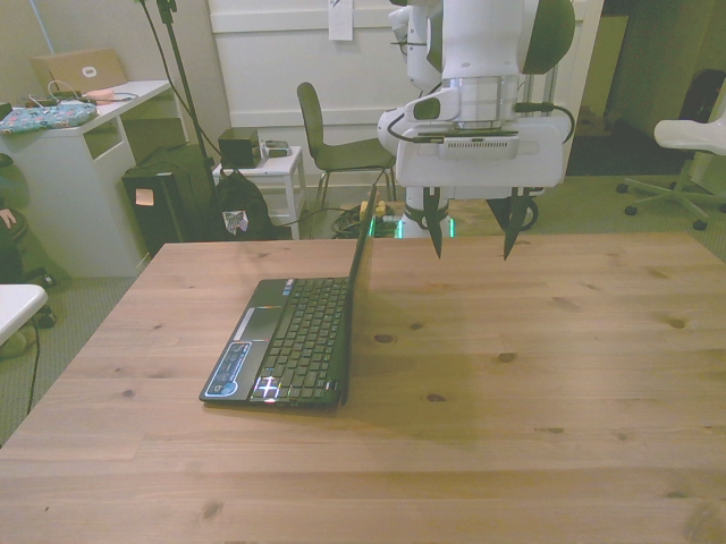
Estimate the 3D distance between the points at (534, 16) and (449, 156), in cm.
19.0
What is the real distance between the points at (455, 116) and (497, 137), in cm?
5.9
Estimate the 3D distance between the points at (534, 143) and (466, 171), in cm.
8.2
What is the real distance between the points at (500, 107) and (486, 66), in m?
0.046
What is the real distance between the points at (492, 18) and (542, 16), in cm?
11.4
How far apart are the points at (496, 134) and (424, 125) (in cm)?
8.3
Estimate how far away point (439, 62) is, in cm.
55.0
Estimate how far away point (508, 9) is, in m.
0.456
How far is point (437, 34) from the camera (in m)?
0.527
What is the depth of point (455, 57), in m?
0.490
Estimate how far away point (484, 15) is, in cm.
45.6
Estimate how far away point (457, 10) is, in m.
0.468
